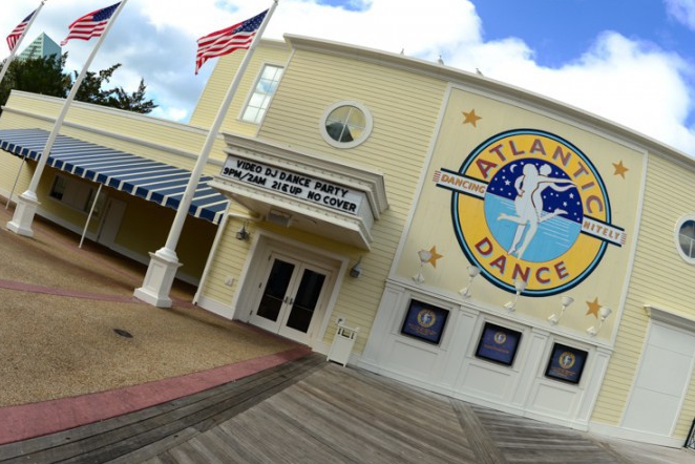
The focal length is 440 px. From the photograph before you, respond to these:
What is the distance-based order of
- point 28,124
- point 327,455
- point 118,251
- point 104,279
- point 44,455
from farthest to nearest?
point 28,124 → point 118,251 → point 104,279 → point 327,455 → point 44,455

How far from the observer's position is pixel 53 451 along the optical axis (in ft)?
10.4

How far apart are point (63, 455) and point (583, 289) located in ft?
41.2

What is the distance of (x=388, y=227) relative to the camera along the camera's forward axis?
39.7 feet

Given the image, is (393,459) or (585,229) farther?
(585,229)

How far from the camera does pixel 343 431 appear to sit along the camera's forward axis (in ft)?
20.1

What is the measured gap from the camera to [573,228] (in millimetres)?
12582

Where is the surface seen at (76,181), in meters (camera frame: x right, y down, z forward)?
(-12.12, -2.26, 19.13)

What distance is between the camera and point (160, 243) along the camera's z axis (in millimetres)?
17244

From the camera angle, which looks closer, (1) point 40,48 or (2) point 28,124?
(2) point 28,124

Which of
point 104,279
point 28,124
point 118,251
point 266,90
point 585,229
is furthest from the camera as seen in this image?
point 28,124

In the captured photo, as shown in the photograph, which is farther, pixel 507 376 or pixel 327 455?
pixel 507 376

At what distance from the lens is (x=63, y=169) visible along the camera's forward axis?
1468 centimetres

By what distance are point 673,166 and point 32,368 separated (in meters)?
16.1

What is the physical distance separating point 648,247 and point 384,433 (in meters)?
10.4

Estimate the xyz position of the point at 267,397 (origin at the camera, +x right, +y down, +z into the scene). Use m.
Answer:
(-1.21, 2.48, 6.40)

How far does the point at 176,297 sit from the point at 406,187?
7.35 m

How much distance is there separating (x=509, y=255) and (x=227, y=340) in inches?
306

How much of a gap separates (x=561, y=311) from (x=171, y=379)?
10331 mm

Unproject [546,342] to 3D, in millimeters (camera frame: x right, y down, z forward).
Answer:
(5240, 2961, 11933)

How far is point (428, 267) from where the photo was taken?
1197 centimetres

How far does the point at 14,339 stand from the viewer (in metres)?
4.94

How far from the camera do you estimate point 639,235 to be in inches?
511
